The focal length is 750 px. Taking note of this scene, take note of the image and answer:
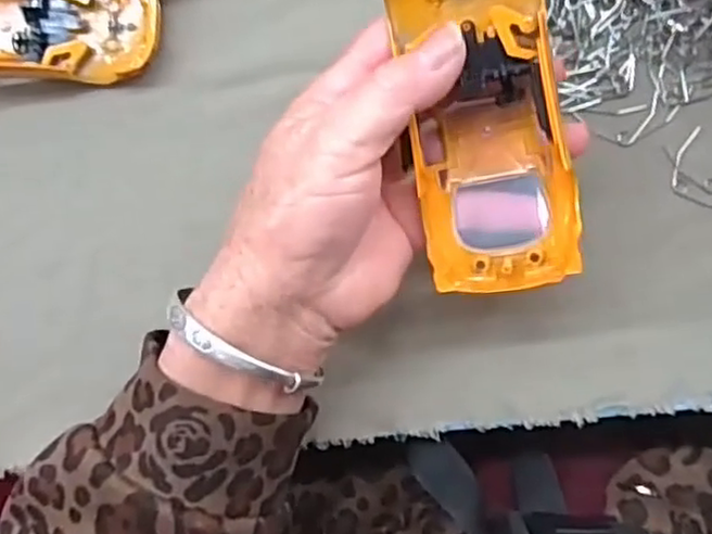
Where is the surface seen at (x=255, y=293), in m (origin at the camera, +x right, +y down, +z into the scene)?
(-0.033, 0.008, 0.244)

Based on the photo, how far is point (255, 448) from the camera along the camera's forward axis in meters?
0.27

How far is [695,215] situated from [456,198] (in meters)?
0.10

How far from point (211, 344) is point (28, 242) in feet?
0.53

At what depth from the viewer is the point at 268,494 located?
0.938ft

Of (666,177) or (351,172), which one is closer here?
(351,172)

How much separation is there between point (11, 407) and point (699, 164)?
337 mm

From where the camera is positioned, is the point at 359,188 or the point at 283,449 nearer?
the point at 359,188

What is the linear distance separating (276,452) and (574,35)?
0.21 meters

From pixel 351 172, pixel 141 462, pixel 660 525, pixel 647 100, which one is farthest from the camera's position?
pixel 660 525

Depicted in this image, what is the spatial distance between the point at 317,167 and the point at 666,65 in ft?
0.55

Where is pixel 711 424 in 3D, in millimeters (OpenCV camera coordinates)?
(186, 82, 399)

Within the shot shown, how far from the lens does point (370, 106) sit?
0.767 ft

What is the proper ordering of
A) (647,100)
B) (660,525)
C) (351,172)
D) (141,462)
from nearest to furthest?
(351,172) → (141,462) → (647,100) → (660,525)

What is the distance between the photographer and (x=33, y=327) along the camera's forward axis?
1.199ft

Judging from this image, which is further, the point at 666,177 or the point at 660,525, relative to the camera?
the point at 660,525

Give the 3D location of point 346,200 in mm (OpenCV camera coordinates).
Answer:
(-3, -21, 234)

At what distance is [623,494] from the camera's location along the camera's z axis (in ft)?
1.18

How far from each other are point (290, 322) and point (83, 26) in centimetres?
19.0

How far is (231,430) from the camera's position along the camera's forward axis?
0.26m

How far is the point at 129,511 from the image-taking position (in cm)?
25.9

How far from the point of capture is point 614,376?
0.32 meters

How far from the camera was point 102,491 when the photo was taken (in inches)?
10.37
